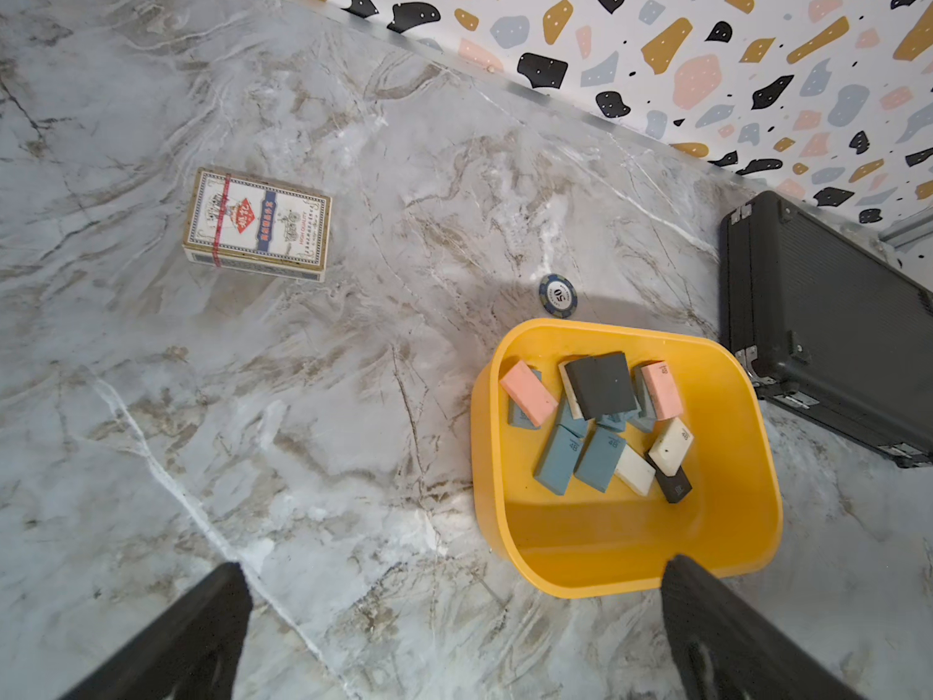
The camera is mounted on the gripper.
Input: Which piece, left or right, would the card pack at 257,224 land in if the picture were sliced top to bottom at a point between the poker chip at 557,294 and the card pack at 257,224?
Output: left
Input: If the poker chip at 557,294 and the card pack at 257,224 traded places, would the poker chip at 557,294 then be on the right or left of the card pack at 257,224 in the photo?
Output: left
